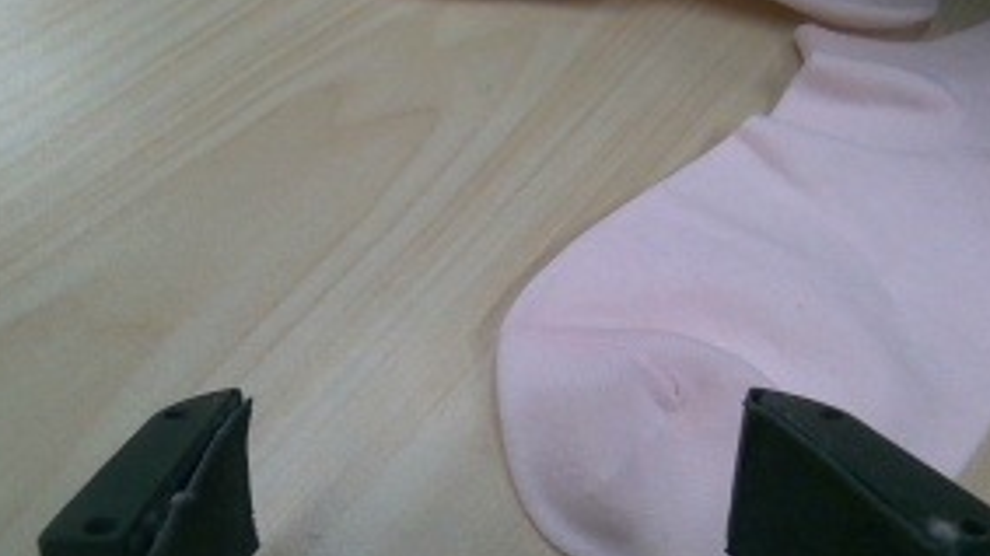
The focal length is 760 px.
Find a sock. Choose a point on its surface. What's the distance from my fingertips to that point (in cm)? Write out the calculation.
Where the fingertips would meet: at (481, 442), depth ≈ 11.4 cm
Sock: at (862, 264), depth ≈ 16.6 cm
Ahead = object depth - fingertip depth = 16.6 - 11.4 = 5.2 cm
Right of the fingertips ≈ 8.8 cm
Down from the fingertips ≈ -3.6 cm
Total distance = √(ahead² + right² + down²) = √(5.2² + 8.8² + (-3.6)²) = 10.8 cm
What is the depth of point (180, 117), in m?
0.17
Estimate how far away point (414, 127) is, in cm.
17.3
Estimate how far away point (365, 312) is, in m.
0.15
